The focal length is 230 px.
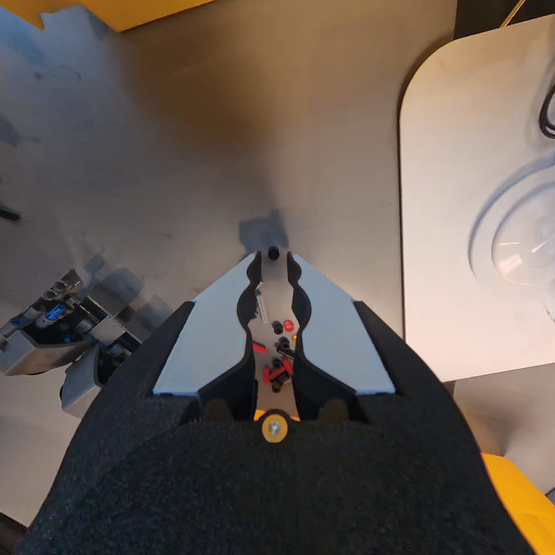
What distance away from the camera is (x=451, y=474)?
48mm

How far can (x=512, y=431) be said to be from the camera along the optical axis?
0.225 metres

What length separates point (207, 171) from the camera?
14.0cm

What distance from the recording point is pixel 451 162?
13.6cm

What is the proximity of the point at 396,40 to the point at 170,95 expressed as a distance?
120mm

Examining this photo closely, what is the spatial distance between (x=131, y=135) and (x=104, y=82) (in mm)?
25

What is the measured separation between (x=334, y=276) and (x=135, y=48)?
16.8 cm

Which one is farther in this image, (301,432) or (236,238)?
(236,238)

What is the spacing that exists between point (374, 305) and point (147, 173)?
0.175 meters

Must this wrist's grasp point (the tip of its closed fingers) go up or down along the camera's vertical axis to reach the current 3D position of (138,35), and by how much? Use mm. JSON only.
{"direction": "up", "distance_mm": 106}

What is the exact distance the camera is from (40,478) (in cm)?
24.0

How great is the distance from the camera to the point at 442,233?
15.1cm

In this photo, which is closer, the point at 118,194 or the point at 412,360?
the point at 412,360

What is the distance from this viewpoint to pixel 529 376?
0.656 ft

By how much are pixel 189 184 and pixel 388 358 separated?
0.456 feet

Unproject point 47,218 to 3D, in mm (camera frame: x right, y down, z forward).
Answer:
(-146, -37, 147)

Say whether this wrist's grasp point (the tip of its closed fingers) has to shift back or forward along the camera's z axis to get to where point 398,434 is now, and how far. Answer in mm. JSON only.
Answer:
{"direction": "back", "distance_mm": 99}

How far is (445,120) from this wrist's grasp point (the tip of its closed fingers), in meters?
0.120

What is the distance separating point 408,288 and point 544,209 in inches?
3.40

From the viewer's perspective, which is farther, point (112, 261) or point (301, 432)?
point (112, 261)

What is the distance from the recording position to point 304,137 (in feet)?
0.439

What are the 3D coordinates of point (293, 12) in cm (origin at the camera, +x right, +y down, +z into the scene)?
(0.8, -13.0, 11.4)

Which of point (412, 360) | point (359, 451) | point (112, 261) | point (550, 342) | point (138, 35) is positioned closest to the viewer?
point (359, 451)

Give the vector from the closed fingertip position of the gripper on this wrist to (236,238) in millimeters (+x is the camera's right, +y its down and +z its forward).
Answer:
(-27, -12, 2)

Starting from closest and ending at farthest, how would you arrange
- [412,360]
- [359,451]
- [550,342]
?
1. [359,451]
2. [412,360]
3. [550,342]

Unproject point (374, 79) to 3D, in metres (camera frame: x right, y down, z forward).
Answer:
(0.052, -0.106, 0.124)

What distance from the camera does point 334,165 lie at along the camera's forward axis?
13.9 centimetres
